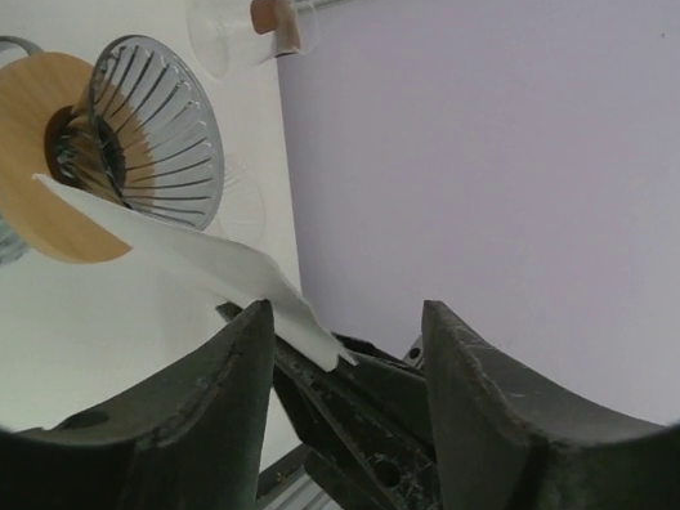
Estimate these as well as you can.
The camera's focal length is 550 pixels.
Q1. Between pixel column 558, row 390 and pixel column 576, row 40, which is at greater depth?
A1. Pixel column 576, row 40.

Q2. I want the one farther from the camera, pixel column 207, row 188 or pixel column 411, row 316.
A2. Pixel column 411, row 316.

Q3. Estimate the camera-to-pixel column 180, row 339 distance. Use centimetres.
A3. 55.5 cm.

